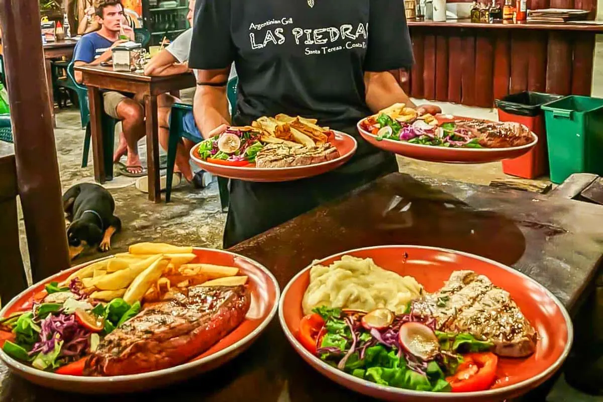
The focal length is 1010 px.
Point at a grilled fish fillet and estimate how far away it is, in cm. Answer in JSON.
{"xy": [480, 314], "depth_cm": 104.0}
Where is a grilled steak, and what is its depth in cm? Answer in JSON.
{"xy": [171, 330], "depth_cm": 98.5}
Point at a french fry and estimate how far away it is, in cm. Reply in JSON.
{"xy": [124, 275], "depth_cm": 109.8}
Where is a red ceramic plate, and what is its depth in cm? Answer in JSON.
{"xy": [445, 151], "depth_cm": 145.3}
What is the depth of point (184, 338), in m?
0.98
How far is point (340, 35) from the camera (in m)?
1.71
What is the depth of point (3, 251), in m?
1.61
